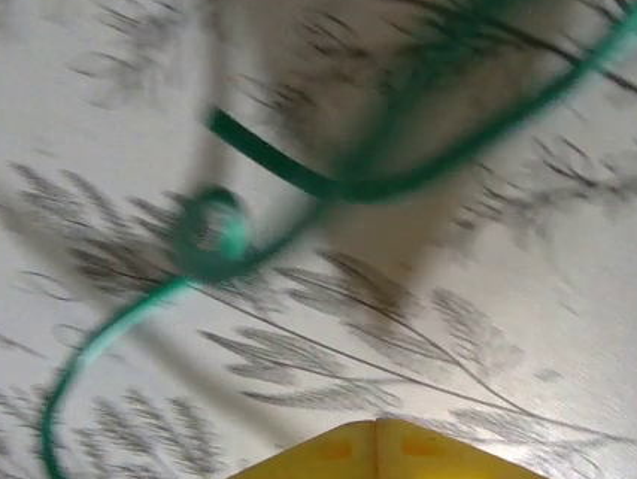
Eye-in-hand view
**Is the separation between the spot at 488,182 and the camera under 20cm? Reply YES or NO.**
YES

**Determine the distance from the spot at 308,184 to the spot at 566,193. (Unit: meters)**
0.035m

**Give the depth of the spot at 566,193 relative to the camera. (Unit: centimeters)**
7.3cm

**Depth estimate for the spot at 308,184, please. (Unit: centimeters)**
8.5cm

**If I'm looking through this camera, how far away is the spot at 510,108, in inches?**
2.8in

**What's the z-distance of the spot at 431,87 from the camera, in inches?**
2.9in

